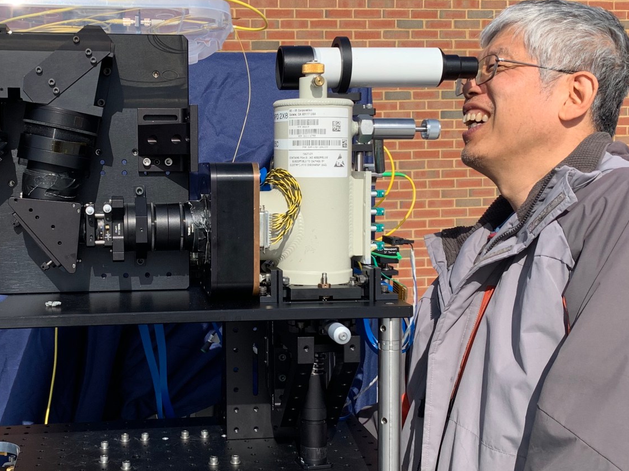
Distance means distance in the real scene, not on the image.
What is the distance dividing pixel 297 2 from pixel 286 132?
3.62m

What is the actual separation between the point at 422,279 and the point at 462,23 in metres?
1.63

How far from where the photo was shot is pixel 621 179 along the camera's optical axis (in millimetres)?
1393

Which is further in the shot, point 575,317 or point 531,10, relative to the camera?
point 531,10

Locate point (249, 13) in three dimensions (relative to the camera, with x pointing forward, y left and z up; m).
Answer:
(4.63, 0.38, 1.29)

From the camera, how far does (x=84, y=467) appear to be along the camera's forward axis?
1.42 metres

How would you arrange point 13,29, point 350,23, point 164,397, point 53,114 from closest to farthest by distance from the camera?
point 53,114 < point 13,29 < point 164,397 < point 350,23

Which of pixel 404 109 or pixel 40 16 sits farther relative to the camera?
pixel 404 109

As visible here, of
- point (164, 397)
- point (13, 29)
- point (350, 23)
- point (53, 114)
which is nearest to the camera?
point (53, 114)

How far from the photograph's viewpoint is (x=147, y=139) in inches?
54.9

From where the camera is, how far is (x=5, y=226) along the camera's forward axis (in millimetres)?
1333

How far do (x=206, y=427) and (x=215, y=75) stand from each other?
1.36 metres

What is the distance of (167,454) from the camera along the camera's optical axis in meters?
1.49

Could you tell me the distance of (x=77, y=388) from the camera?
93.0 inches

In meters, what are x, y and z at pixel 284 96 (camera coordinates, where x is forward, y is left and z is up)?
(2.65, 0.10, 0.46)

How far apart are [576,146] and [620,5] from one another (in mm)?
4279

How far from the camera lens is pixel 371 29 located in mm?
4987

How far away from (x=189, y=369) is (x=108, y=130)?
1.20 m

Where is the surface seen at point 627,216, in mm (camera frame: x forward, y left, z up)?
(1315, -486, 29)

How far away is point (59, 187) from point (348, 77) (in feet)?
1.81

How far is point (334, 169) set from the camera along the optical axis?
1.36 meters

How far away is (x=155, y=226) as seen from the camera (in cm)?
135

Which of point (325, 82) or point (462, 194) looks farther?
point (462, 194)
